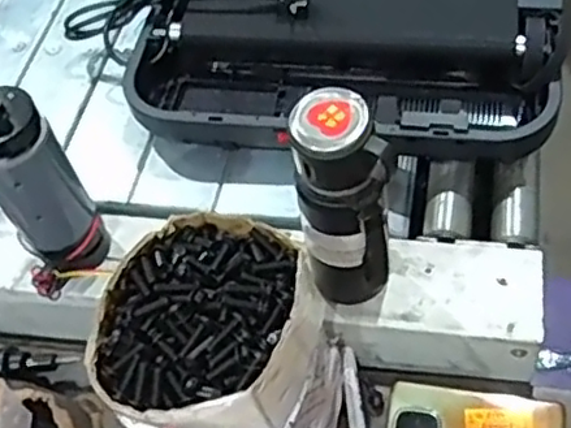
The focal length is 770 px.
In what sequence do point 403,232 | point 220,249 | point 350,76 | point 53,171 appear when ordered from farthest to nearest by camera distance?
point 350,76
point 403,232
point 53,171
point 220,249

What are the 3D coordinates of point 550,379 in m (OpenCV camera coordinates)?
(0.376, 0.233, 1.074)

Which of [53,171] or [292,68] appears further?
[292,68]

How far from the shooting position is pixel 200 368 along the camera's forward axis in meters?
0.532

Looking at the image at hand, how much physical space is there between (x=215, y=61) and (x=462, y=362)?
460 mm

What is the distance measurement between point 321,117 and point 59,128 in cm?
45.1

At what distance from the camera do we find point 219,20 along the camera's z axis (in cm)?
87.9

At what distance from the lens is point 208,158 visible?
2.853 ft

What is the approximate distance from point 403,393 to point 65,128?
493 mm

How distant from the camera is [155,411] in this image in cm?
52.4

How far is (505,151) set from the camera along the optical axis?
0.771 m

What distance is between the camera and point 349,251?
0.667 metres

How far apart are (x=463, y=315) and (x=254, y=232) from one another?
0.254 meters

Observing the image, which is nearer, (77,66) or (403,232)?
(403,232)

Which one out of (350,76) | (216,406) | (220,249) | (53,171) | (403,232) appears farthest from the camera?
(350,76)

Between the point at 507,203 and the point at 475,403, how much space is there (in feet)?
0.686

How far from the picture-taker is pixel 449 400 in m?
0.735

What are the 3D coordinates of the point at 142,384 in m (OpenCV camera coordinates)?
(-0.095, 0.115, 0.533)

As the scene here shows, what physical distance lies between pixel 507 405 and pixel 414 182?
0.821 ft

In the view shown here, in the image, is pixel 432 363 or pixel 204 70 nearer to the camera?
pixel 432 363

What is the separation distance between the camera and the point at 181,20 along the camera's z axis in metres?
0.894

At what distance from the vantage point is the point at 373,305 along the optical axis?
73.9 centimetres

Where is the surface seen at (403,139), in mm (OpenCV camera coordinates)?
(122, -76, 782)
